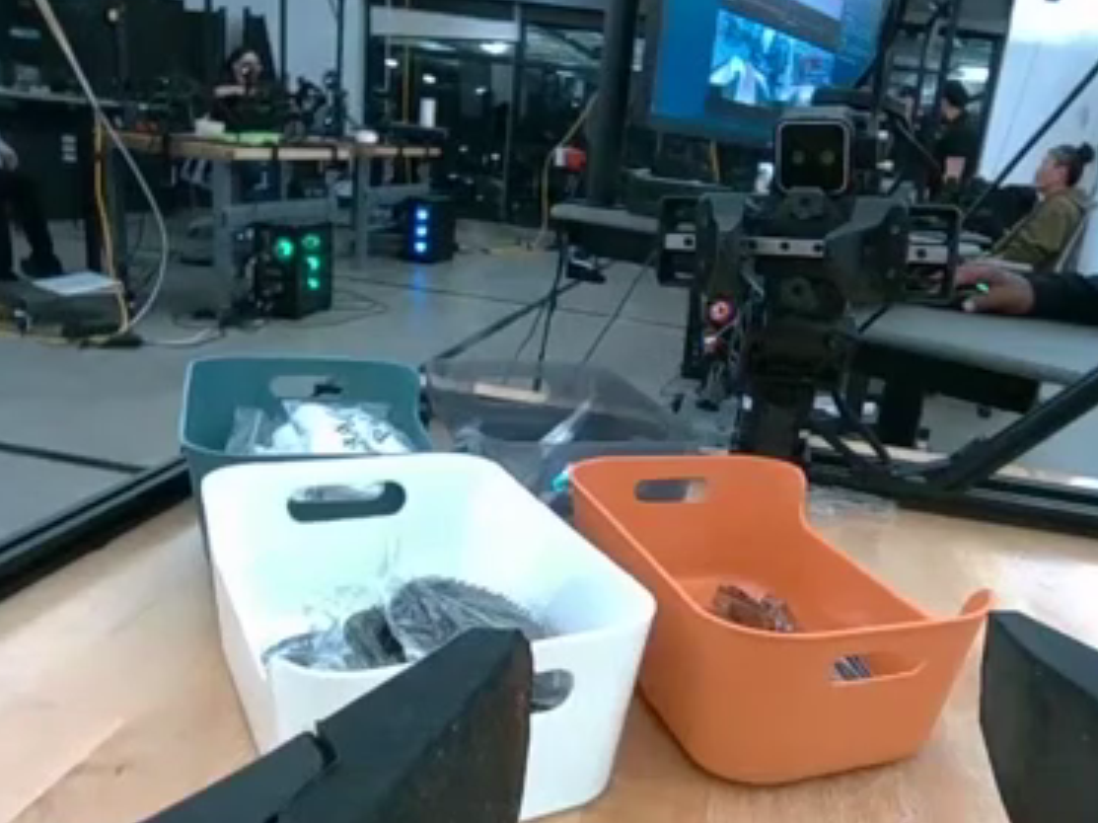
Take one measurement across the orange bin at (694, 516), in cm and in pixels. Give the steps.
Real span ~ 19.1 cm
Edges: (575, 503), (928, 735)
Apparent span = sqrt((928 - 575)**2 + (735 - 503)**2) = 422 px
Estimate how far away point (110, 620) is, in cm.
45.4
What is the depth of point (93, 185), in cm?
414.7
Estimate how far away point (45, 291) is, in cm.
397.1
